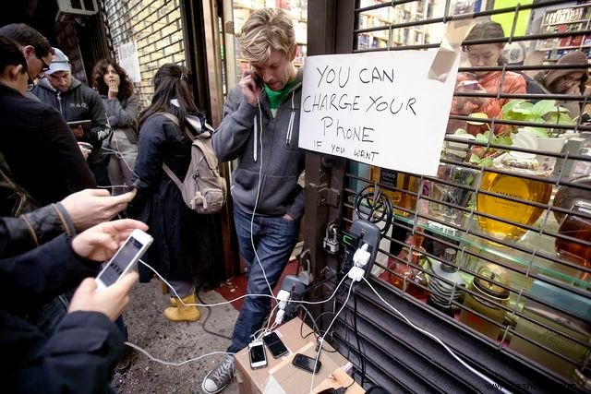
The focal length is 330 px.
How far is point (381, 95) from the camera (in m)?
0.623
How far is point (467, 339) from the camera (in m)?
0.664
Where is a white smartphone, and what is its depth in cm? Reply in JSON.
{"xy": [124, 258], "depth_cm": 56.4}
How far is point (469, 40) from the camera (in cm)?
53.8
